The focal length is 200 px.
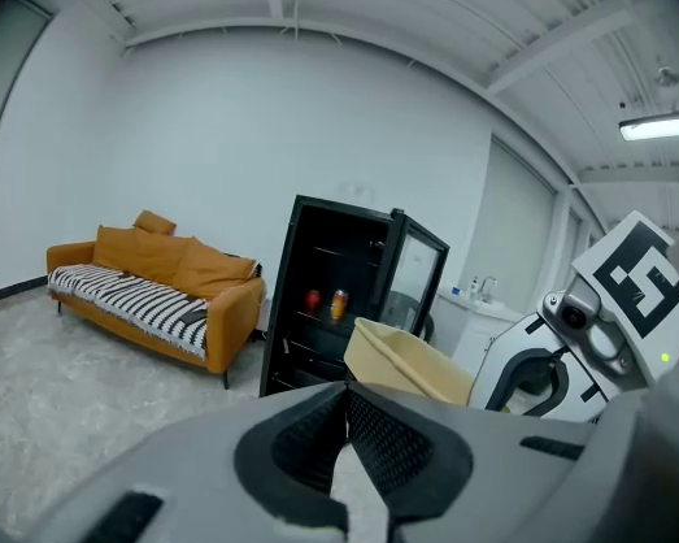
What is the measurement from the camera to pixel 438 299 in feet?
4.761

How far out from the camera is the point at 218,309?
78.3cm

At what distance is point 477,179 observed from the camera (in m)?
1.446

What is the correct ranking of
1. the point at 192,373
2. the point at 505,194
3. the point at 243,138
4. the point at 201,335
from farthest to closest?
the point at 505,194 → the point at 243,138 → the point at 192,373 → the point at 201,335

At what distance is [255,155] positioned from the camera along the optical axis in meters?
1.273

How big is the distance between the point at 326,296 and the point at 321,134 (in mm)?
1193

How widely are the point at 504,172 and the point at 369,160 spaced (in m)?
1.485

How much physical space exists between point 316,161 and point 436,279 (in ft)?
3.764

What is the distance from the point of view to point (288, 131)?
1266 millimetres

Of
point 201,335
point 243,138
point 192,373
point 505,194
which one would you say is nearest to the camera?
point 201,335

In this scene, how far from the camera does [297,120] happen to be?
49.42 inches

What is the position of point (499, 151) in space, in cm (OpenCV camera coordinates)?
(162.2, -127.5, 151.6)

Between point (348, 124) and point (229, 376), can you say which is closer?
point (229, 376)

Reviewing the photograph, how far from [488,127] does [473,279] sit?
4.884 ft

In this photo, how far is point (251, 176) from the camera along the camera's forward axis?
1298 millimetres

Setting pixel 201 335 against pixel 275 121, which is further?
pixel 275 121

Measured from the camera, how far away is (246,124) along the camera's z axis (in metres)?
1.222

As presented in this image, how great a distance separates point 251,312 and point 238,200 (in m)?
0.815

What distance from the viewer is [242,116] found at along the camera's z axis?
1.206 meters

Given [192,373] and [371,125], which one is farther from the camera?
[371,125]

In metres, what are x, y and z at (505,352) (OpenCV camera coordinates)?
(0.127, 0.060, 0.114)

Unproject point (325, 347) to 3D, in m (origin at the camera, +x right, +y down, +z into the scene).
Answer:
(-0.071, 0.371, 0.909)

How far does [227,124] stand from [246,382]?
1.836 meters
